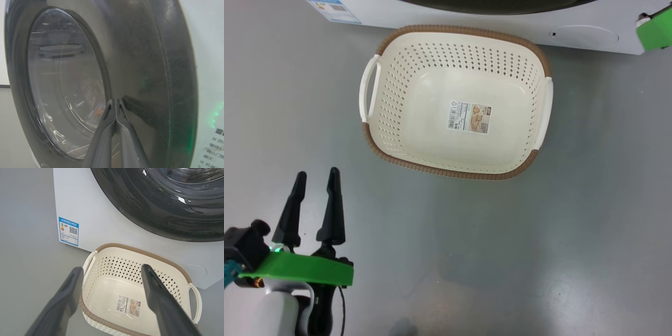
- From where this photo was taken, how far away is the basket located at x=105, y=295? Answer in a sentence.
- From the lens, the basket located at x=105, y=295 is about 45.6 cm away.
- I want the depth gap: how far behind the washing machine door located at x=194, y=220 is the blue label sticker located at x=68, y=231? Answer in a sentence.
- The depth offset of the blue label sticker located at x=68, y=231 relative to the washing machine door located at x=194, y=220 is 16.9 cm.
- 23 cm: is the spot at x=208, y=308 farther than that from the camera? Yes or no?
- Yes
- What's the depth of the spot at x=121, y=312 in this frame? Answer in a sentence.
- Measured from the camera, the spot at x=121, y=312 is 42.8 cm away.
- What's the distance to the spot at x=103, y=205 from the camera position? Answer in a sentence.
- The estimated depth of the spot at x=103, y=205 from the camera is 36.5 cm.
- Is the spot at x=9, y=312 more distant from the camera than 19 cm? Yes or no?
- Yes
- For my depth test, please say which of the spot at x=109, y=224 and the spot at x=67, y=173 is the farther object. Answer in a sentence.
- When the spot at x=109, y=224 and the spot at x=67, y=173 are compared by camera distance, the farther is the spot at x=109, y=224.
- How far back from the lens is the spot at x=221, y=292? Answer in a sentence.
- The camera sees the spot at x=221, y=292 at a depth of 56.6 cm.
